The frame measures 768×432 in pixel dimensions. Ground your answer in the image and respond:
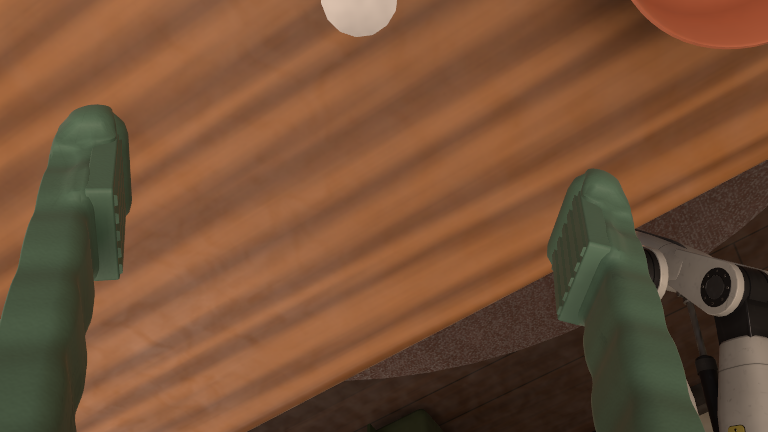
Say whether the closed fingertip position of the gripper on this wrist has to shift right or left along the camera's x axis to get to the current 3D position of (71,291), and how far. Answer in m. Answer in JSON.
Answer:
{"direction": "left", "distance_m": 0.046}

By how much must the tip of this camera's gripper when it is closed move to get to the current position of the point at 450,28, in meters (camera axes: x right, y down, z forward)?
(0.057, -0.127, 0.253)

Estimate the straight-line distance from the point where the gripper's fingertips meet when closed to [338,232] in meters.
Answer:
0.331

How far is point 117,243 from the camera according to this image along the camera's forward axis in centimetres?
13.8

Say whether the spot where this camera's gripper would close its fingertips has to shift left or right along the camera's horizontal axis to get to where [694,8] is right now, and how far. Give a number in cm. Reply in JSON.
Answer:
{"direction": "right", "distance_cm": 21.5}

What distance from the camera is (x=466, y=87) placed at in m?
0.451

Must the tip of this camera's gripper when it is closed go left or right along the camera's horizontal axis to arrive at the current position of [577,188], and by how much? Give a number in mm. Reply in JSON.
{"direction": "right", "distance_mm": 65}

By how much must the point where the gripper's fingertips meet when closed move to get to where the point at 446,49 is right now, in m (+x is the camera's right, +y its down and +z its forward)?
(0.055, -0.114, 0.260)

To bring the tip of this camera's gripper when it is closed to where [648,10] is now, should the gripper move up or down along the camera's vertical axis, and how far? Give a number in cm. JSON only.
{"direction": "up", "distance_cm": 11.3}

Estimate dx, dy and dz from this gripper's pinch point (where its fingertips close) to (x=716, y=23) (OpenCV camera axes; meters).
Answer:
(0.220, -0.114, 0.200)

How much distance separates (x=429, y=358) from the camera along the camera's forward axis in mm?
1682

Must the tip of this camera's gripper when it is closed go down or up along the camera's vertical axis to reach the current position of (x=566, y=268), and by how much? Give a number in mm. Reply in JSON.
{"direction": "down", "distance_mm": 23}

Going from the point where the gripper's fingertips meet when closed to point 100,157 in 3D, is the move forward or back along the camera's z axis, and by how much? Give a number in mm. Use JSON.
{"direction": "back", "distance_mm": 36}

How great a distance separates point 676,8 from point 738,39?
49 mm

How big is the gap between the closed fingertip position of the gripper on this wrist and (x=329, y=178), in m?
0.307

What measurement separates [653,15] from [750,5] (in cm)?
8.7

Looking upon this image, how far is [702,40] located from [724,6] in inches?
2.38

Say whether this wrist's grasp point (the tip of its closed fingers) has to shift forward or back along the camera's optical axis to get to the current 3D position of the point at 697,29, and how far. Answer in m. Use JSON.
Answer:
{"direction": "forward", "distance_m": 0.191}

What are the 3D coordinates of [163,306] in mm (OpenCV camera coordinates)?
(-198, 81, 532)

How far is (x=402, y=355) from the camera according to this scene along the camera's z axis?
1671 mm
